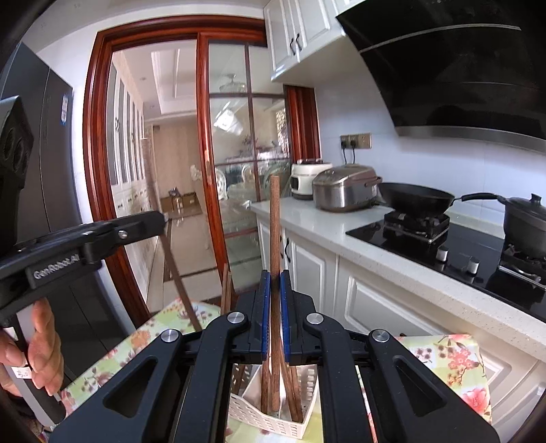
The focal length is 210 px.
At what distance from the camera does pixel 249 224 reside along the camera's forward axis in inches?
61.23

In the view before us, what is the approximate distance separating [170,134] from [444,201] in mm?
6012

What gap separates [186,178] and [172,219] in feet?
4.842

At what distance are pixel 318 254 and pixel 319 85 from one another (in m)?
1.268

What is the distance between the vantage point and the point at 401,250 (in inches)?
21.16

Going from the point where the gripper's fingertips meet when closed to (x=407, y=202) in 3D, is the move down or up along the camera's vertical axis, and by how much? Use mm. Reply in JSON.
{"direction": "up", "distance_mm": 111}

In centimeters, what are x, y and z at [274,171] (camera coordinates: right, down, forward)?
(-0.3, -41.0, 156.3)

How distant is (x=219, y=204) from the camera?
4.643 feet

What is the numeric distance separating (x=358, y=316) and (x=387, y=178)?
77.1 centimetres

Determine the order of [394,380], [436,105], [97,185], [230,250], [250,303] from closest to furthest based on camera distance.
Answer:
[394,380]
[250,303]
[436,105]
[97,185]
[230,250]

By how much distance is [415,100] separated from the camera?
59.5 centimetres

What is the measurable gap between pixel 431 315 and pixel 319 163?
3.602 ft

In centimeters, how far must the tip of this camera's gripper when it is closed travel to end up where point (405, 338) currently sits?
40.7

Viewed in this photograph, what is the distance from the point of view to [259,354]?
2.63 inches

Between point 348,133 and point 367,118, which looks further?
point 348,133

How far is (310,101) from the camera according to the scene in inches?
55.05

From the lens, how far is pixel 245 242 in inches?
61.96

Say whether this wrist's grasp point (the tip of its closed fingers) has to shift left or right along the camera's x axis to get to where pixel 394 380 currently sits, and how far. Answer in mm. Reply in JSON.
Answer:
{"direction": "right", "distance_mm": 36}

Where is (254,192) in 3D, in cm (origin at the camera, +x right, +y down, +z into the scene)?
(-15.0, -24.2, 151.8)

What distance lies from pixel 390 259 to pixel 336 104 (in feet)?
3.846

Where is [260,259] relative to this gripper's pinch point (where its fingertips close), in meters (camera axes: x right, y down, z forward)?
(-0.116, 0.236, 1.537)

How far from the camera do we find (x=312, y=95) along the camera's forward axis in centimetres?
138.0

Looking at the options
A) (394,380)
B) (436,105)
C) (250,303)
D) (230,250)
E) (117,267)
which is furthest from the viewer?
(230,250)

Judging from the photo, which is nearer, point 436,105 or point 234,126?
point 436,105

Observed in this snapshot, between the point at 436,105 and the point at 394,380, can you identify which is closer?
the point at 394,380

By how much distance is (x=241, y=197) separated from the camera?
148.0 cm

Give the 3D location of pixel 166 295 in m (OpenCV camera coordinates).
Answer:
(-1.038, 0.675, 1.751)
